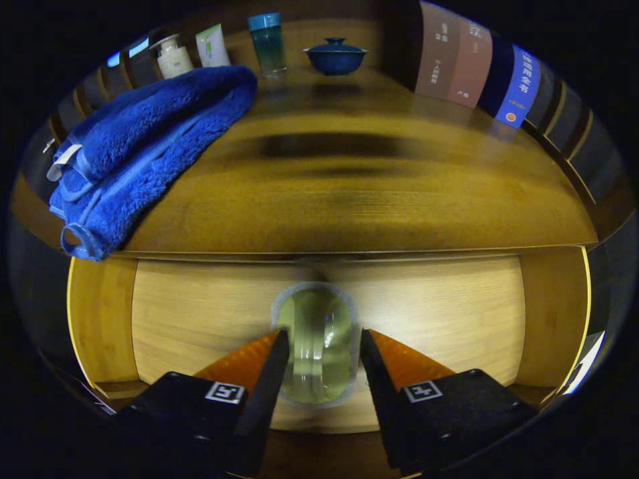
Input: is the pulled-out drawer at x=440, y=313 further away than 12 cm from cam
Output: Yes
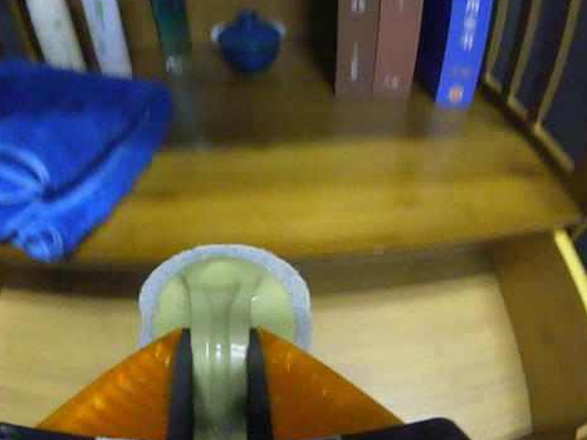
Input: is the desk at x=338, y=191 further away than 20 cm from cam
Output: Yes
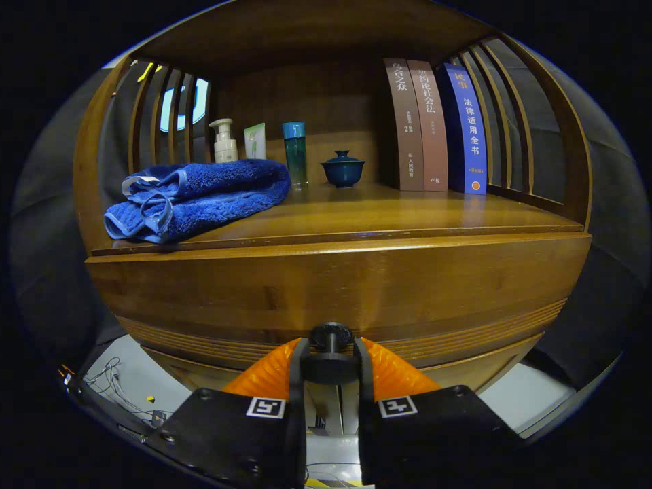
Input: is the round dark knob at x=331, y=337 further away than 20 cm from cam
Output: No
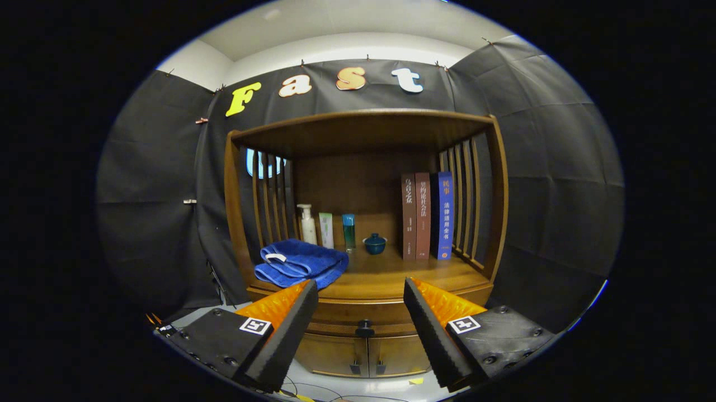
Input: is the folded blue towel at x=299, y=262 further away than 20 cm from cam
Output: Yes
